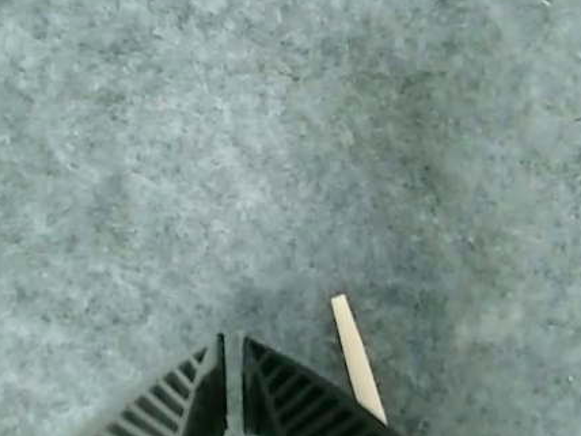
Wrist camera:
The camera sees the spot at pixel (371, 270) at a depth of 17 cm.
Relative to the camera, the spot at pixel (202, 299) sits at a depth of 17 cm.
The actual distance between the spot at pixel (255, 302) and the spot at pixel (371, 270) is close to 3 cm.
From the lens, the spot at pixel (394, 368) is about 17 cm away.
The spot at pixel (88, 330) lies at roughly 17 cm from the camera.
